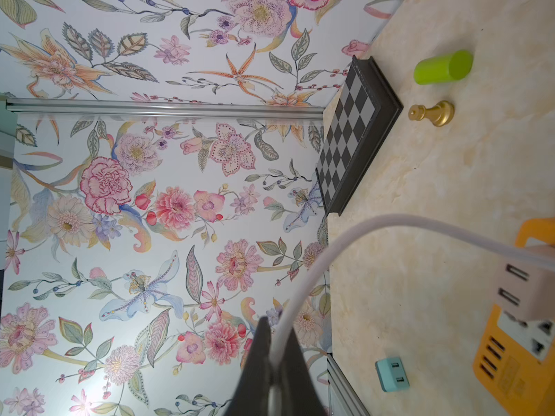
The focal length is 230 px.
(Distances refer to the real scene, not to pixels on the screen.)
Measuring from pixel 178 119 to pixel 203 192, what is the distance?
23.8 centimetres

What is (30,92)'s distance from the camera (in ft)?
2.045

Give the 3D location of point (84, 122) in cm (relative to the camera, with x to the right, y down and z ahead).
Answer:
(-59.8, -24.8, 70.1)

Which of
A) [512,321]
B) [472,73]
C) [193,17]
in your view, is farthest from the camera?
[193,17]

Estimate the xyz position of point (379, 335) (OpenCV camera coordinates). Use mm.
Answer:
(197, 228, 461)

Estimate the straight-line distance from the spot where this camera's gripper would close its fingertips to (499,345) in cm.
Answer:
23.9

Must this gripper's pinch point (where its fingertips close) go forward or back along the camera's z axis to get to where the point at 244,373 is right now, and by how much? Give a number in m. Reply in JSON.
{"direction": "back", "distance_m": 0.027}

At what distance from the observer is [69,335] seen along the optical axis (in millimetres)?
662

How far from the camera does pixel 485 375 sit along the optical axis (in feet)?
0.743

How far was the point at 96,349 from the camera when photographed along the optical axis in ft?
2.203

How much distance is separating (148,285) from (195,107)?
20.85 inches

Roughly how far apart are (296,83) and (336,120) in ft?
0.596

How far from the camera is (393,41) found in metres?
0.386

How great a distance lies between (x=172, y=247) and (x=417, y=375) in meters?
0.654

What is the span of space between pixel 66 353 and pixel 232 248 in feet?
1.735

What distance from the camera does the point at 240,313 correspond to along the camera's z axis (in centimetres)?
73.8

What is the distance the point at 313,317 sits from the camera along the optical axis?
0.769m

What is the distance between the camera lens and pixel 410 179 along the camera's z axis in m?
0.359

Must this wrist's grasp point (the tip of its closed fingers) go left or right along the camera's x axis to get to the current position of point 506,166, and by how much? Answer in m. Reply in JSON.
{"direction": "right", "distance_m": 0.224}

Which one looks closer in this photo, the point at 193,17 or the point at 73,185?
the point at 193,17

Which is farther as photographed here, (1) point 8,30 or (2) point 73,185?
(2) point 73,185

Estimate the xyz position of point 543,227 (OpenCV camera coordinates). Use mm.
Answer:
(198, 13, 177)

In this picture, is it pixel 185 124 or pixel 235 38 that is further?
pixel 185 124

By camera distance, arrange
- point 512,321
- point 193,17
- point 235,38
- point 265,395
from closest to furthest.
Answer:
point 265,395 → point 512,321 → point 193,17 → point 235,38

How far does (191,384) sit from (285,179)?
652 millimetres

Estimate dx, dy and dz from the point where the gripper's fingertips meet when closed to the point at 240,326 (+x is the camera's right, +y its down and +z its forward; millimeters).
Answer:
(-114, 295, 639)

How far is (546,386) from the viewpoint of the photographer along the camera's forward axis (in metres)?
0.182
